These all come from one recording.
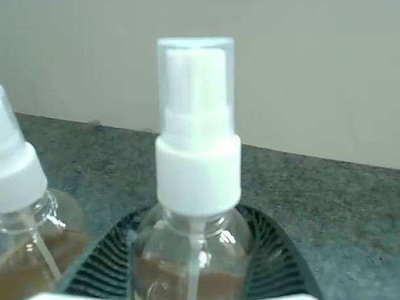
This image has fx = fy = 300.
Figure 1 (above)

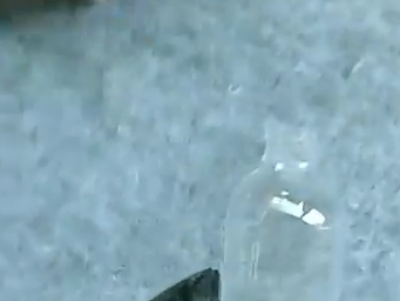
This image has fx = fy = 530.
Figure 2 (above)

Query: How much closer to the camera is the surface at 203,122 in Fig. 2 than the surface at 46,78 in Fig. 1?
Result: 5.4 inches.
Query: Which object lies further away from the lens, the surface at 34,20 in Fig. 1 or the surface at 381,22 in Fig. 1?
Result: The surface at 34,20 in Fig. 1.
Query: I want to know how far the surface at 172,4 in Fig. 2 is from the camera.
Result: 7.5 inches.
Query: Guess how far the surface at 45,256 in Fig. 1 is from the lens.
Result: 5.0 inches.
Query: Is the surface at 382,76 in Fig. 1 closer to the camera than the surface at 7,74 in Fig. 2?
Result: No.
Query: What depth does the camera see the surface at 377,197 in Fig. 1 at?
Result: 9.8 inches.
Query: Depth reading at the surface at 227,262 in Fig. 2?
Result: 8.0 inches.
